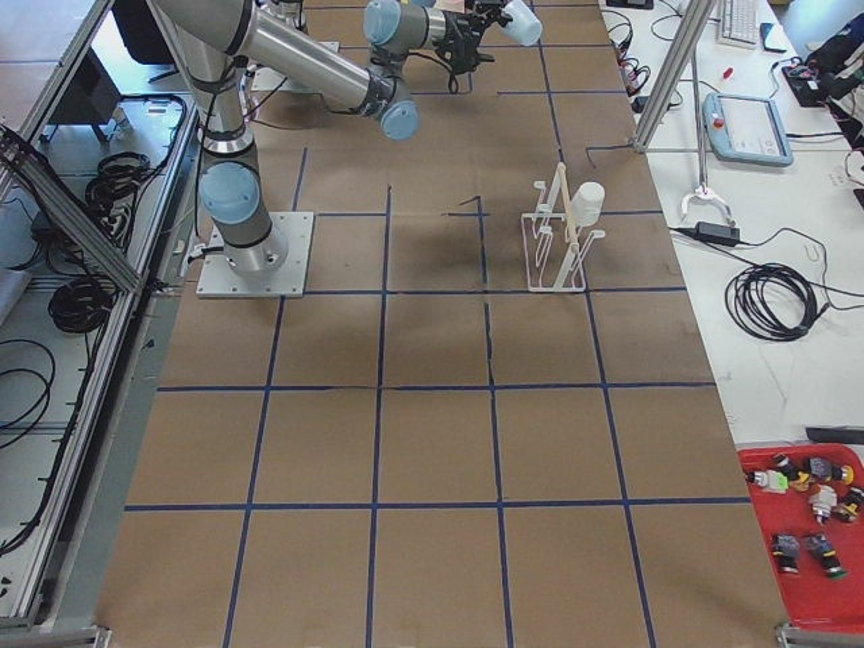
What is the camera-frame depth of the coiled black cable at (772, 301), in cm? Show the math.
Edge pixels: (726, 301), (818, 301)
Real size ≈ 21.5 cm
Apparent size = 818 - 726 = 92 px
Focal length ≈ 500 px
Distance = focal length × real size / apparent size = 500 × 21.5 / 92 = 116.8 cm
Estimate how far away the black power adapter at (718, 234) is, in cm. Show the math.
Edge pixels: (696, 230), (739, 237)
Real size ≈ 11.0 cm
Apparent size = √((739 - 696)² + (237 - 230)²) = 44 px
Distance = focal length × real size / apparent size = 500 × 11.0 / 44 = 125.0 cm
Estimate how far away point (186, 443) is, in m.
1.007
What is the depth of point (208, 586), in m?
0.882
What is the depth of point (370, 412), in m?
1.036
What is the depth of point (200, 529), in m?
0.929
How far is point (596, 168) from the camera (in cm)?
137.9
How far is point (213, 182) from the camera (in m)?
1.032
